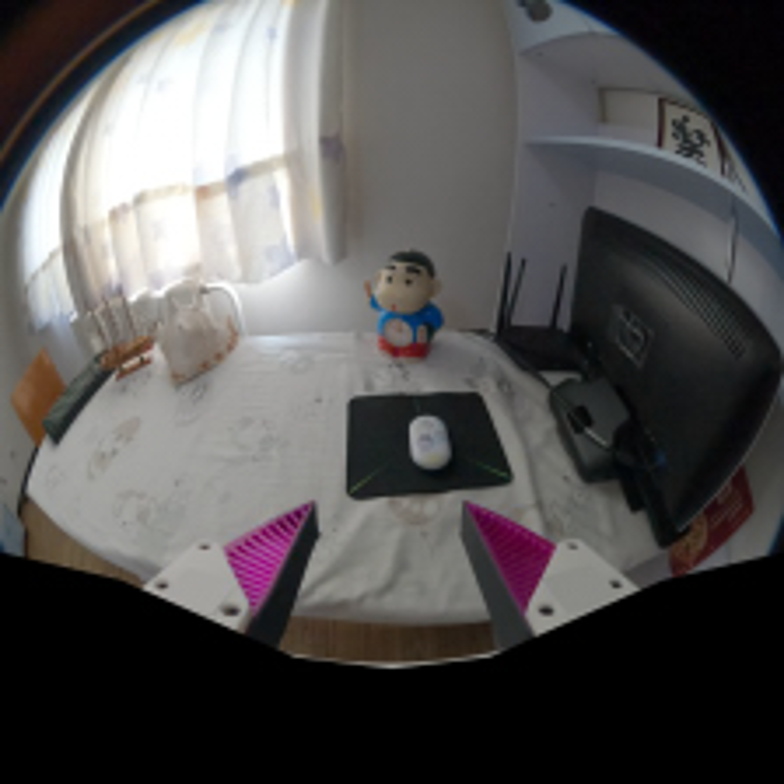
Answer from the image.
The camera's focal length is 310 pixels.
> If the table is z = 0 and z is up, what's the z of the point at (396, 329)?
7.1cm
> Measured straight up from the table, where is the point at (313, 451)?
0.0cm
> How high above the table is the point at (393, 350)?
1.7cm
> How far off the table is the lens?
39.0cm
